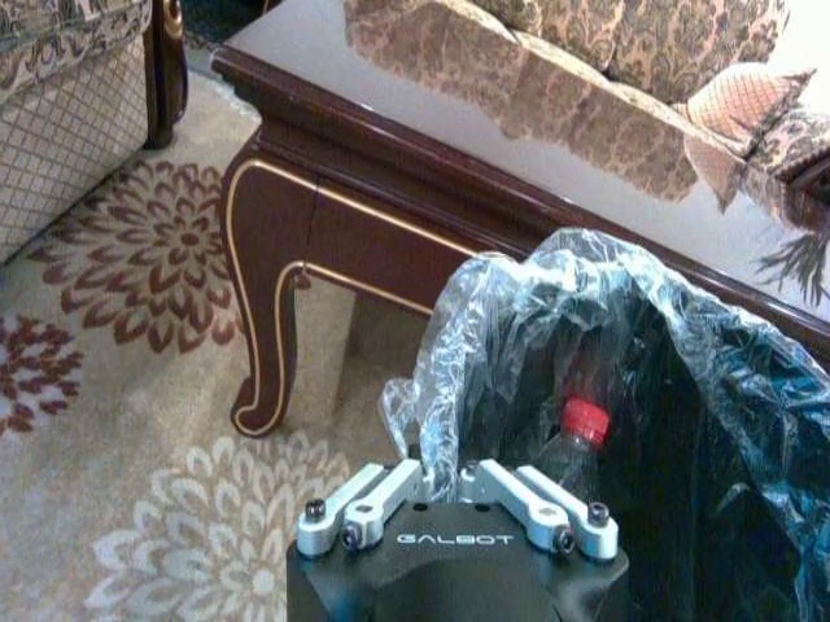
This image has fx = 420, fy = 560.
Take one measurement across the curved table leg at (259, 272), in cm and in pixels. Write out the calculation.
Actual size: about 39.3 cm
Opposite edges: (241, 432), (272, 165)
Size in pixels = sqrt((272 - 241)^2 + (432 - 165)^2) = 269 px
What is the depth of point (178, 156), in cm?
119.1
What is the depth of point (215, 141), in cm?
130.3
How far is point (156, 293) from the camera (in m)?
0.88
